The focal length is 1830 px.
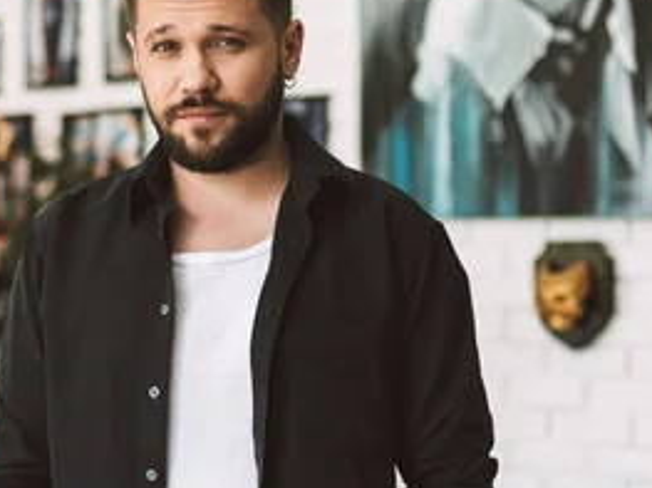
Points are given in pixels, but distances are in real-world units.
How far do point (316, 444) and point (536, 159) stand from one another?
2277 millimetres

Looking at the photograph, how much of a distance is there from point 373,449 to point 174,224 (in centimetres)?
35

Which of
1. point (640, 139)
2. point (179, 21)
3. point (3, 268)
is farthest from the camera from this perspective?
point (3, 268)

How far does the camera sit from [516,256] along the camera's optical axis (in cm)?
422

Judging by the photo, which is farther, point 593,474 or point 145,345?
point 593,474

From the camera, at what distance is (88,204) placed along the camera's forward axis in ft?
7.06

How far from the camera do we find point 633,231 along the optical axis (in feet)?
13.2

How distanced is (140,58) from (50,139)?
333 cm

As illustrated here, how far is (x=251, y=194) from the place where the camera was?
6.92ft

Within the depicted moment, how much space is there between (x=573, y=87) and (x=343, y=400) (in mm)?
2223

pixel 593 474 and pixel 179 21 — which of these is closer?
pixel 179 21

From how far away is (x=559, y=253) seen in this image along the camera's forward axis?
161 inches

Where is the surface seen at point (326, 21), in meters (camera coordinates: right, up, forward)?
(0.00, 0.56, 4.65)

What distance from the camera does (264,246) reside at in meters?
2.07

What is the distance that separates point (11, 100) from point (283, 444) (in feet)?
11.9

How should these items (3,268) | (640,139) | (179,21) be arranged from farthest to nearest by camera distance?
(3,268) → (640,139) → (179,21)

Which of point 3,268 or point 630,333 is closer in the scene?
point 630,333

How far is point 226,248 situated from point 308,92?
2585 millimetres

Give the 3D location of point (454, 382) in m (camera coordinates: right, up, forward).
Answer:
(0.14, -0.16, 2.05)

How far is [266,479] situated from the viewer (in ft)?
6.47

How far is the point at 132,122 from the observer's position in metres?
5.10

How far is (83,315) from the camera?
2081mm

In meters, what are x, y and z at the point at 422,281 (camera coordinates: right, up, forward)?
(0.11, -0.04, 2.07)
